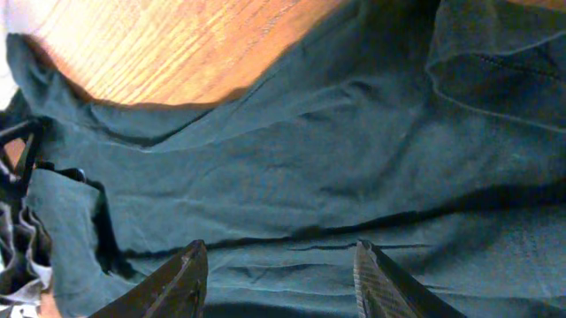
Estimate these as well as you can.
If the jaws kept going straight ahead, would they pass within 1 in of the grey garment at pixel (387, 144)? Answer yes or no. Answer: No.
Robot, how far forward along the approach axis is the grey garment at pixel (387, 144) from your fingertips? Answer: 7.6 cm.
